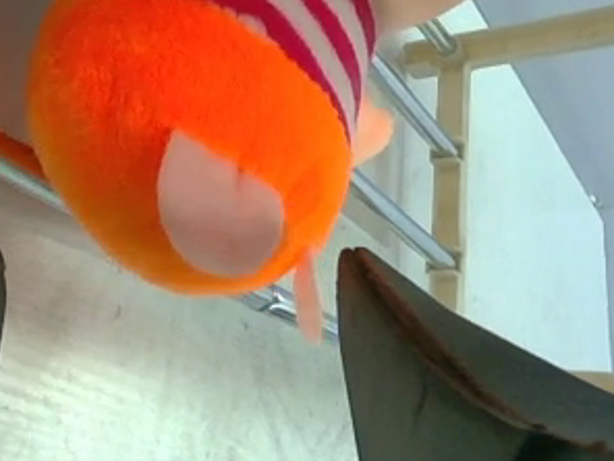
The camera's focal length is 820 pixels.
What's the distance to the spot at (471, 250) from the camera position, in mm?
536
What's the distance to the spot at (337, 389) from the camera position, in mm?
351
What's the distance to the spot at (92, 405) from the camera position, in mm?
218
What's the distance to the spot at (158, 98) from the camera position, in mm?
136
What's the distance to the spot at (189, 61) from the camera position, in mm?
138
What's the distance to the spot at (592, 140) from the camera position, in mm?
884
